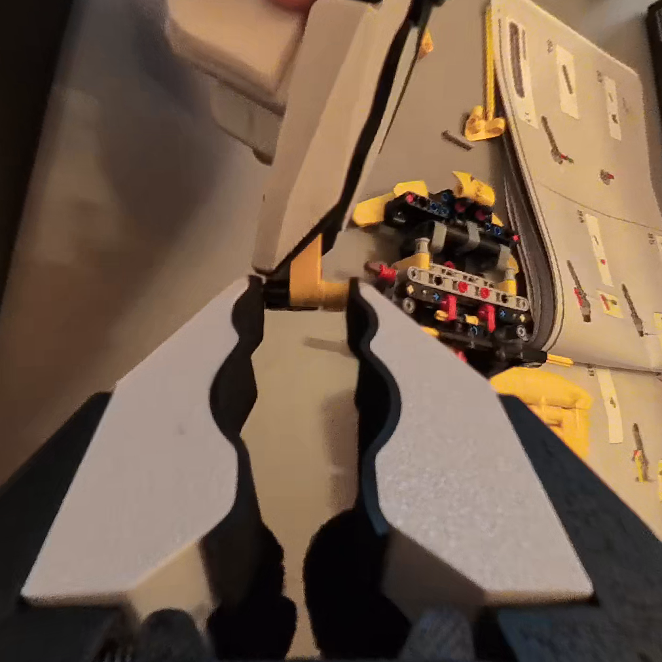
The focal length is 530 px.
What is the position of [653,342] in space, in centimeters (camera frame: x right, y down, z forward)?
(23.1, 1.0, 38.6)

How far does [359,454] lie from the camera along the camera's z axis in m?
0.246

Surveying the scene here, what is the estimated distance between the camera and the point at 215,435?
0.084 m

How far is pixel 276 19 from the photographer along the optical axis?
132mm

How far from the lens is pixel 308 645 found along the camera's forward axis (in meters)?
0.218

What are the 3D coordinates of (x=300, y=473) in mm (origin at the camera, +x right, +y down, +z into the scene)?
(-14, 64, 231)

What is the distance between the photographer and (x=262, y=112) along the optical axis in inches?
6.91

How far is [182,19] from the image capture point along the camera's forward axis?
5.29 inches

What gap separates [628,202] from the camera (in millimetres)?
424

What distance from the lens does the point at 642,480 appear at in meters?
0.370

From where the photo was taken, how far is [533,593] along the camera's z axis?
6.3cm
